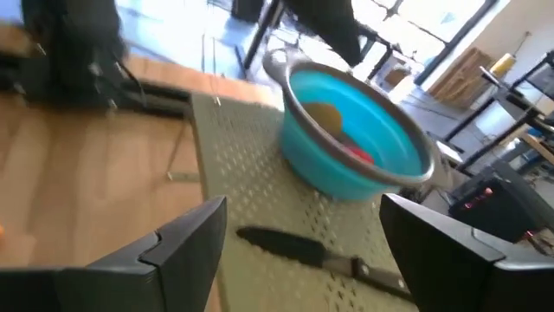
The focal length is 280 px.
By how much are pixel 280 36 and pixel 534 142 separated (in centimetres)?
264.2

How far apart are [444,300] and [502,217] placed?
9.174 ft

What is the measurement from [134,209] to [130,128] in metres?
0.150

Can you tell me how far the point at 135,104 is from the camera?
1.540 ft

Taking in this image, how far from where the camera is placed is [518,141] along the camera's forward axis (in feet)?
8.172

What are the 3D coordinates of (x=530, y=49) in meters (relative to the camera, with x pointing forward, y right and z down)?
(4.439, 3.969, -1.700)

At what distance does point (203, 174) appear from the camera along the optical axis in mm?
257

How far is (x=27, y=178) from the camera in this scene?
12.77 inches

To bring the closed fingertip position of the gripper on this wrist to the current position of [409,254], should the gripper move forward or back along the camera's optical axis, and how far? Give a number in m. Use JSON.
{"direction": "back", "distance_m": 0.022}

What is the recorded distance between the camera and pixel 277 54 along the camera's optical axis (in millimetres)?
311

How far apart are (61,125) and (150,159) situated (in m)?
0.127

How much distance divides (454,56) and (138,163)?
215.69 inches

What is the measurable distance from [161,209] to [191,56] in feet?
7.357

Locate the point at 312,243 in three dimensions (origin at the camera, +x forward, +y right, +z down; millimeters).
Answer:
(246, 26, 77)

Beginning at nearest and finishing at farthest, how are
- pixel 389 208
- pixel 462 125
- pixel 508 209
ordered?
pixel 389 208
pixel 508 209
pixel 462 125

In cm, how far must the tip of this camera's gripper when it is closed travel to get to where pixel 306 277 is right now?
14.5

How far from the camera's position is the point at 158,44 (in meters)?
2.245

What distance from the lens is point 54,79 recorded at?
40.0 centimetres

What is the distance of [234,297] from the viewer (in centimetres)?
19.2

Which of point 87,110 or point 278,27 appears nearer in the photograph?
point 87,110

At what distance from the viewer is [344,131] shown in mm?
402

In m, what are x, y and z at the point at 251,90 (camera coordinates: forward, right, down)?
(0.700, -0.078, -0.163)

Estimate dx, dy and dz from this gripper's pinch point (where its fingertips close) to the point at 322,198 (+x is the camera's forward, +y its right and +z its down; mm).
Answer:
(191, 32, 27)

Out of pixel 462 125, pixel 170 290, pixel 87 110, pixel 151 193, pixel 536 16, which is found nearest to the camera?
pixel 170 290

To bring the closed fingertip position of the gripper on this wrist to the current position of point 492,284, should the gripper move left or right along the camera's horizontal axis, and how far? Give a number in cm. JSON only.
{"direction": "right", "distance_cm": 3.3}

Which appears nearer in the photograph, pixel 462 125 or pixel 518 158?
pixel 518 158

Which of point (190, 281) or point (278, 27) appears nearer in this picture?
point (190, 281)
